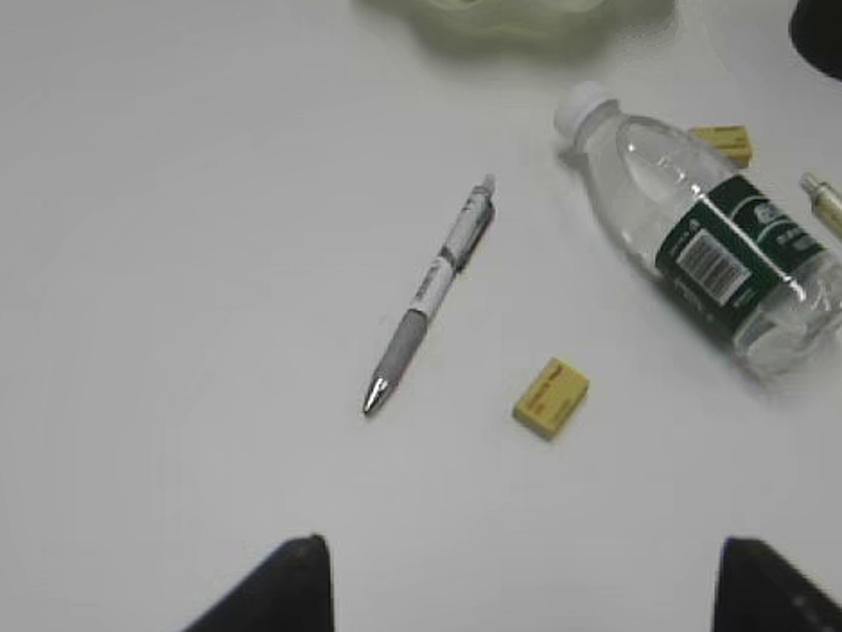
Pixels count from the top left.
Depth check: which is nearer the camera, the pen at (833, 209) or the yellow eraser at (559, 388)?
Answer: The yellow eraser sits closer.
The yellow eraser at (559, 388): how long?
Answer: Somewhere around 3.4 centimeters.
To pick up the yellow eraser at (559, 388), how wide is it across?
Answer: Just about 2.2 centimeters.
